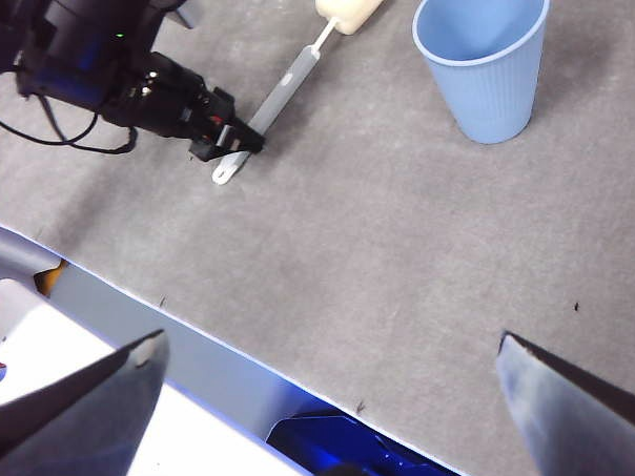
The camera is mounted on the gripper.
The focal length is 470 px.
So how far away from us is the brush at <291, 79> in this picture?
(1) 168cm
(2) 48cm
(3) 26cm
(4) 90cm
(2)
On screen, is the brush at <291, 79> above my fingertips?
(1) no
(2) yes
(2)
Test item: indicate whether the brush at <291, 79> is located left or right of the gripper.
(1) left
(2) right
(1)
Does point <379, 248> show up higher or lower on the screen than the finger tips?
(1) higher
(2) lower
(1)
